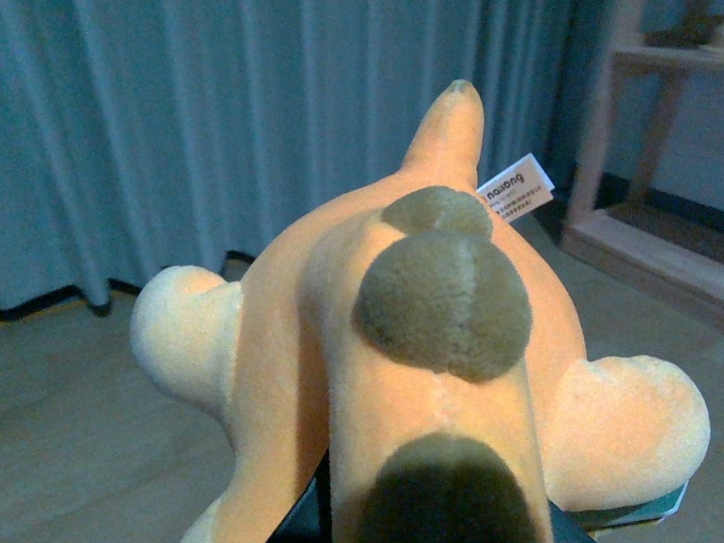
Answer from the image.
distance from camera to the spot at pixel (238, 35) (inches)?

approximately 34.7 in

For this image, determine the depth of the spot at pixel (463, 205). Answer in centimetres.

approximately 7.7 cm

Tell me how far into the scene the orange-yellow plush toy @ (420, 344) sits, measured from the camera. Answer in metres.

approximately 0.060 m

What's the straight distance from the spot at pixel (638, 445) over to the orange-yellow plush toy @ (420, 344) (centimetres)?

approximately 9.7 cm

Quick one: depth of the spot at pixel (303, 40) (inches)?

approximately 36.6 in

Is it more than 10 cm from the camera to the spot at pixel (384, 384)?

no

